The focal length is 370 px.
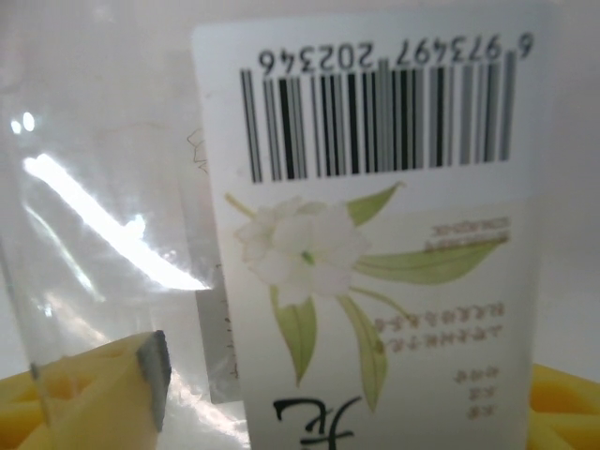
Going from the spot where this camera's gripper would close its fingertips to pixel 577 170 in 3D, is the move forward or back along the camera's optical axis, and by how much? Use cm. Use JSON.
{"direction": "forward", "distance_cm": 6.5}

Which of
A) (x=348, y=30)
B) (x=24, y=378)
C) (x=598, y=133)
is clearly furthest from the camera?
(x=598, y=133)

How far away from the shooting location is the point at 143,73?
7.03 inches

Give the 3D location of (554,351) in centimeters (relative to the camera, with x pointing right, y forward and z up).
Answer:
(11.4, 16.1, -5.6)

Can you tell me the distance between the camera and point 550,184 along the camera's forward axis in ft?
0.525

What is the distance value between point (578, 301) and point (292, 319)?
166mm

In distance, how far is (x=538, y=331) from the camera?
0.531 ft

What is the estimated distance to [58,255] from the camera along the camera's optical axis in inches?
7.45

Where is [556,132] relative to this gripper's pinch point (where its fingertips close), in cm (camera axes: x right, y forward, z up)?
(11.2, 6.5, 7.4)

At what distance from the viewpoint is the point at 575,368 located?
161 mm

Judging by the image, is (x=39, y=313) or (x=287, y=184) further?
(x=39, y=313)

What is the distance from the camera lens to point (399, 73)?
4.6 cm

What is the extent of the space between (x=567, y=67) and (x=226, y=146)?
0.586 ft

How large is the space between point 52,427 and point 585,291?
194 millimetres

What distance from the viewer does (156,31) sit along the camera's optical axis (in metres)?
0.177

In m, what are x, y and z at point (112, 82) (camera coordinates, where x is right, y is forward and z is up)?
(-0.092, 0.181, 0.070)

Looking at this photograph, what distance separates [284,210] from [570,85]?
0.173 metres

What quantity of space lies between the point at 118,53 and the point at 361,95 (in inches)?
7.02

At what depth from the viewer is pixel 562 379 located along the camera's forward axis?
0.064m

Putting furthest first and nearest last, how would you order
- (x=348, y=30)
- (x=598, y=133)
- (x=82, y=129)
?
(x=82, y=129) > (x=598, y=133) > (x=348, y=30)

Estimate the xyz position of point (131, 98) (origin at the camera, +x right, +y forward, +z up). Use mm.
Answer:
(-82, 180, 62)

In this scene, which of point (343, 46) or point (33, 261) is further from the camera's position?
point (33, 261)

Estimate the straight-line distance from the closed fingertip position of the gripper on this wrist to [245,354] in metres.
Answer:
0.047

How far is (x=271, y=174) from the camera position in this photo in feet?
0.154

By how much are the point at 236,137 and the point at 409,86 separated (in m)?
0.023

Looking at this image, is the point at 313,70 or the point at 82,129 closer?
the point at 313,70

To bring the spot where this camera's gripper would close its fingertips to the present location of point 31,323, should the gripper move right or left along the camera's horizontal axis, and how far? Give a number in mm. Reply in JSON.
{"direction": "left", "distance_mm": 140}
